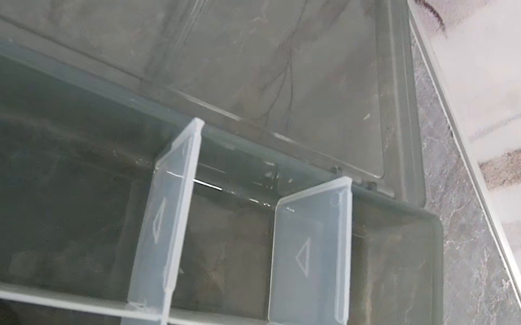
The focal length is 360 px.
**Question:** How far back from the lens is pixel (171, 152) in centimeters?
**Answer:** 14.2

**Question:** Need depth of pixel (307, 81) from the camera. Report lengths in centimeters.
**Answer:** 23.9

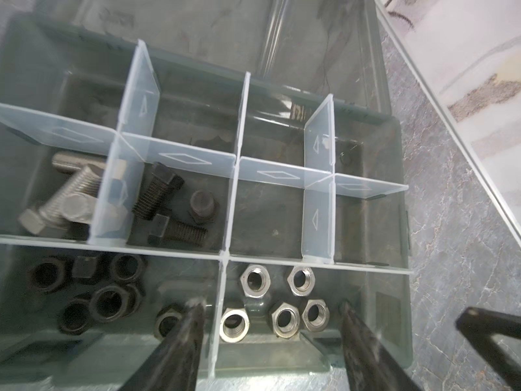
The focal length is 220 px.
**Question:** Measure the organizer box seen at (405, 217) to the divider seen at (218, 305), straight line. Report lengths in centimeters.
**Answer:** 16.3

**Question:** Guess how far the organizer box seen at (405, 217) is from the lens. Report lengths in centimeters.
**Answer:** 18.0

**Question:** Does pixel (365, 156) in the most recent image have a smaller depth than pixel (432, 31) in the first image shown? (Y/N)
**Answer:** Y

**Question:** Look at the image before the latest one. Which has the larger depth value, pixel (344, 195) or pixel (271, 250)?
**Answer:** pixel (271, 250)

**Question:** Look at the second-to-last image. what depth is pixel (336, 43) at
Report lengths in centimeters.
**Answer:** 26.1

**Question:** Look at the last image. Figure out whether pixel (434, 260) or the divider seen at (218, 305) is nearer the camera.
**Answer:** divider seen at (218, 305)

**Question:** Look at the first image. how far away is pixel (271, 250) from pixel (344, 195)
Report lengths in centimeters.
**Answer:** 5.5

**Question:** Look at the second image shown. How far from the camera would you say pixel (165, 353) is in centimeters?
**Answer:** 6.9

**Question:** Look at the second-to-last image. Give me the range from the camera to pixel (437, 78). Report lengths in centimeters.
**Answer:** 35.9

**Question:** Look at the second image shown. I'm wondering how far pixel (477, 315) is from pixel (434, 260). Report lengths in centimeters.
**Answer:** 14.6

